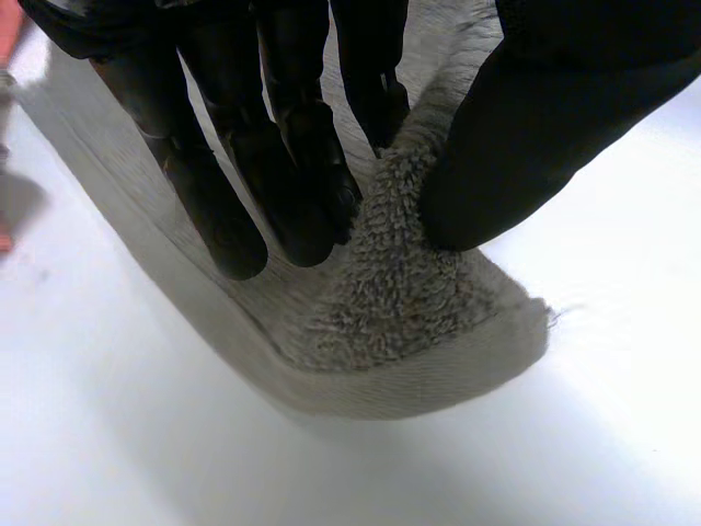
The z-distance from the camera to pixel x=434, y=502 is 16 centimetres.
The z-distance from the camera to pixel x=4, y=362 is 21 centimetres.
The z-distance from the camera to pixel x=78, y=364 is 20 centimetres.
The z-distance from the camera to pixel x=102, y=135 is 27 centimetres.
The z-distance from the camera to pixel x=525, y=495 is 15 centimetres.
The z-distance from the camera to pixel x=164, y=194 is 24 centimetres.
